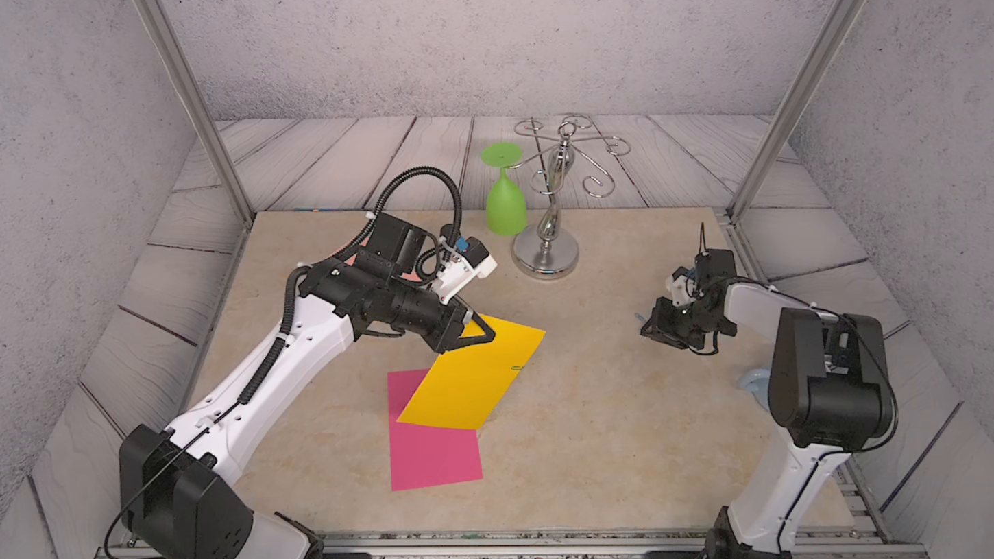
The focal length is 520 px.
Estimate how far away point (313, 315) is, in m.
0.516
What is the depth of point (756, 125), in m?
1.094
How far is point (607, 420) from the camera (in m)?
0.907
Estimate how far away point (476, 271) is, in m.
0.667
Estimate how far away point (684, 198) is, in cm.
125.3
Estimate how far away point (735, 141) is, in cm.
113.3
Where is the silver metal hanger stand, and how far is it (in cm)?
(574, 136), 92.5 cm
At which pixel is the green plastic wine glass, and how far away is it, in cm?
(506, 215), 101.6 cm
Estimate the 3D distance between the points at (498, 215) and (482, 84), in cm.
26.4
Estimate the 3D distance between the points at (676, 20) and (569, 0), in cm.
20.1
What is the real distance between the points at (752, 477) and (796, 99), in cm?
75.5
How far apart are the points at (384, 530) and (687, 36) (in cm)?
99.6
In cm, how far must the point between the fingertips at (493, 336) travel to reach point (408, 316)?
14.5
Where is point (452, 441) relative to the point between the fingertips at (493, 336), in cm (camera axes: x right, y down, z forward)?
-6.1, 20.8, 17.1
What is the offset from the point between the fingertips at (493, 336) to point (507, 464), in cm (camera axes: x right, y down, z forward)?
3.1, 23.6, 14.4
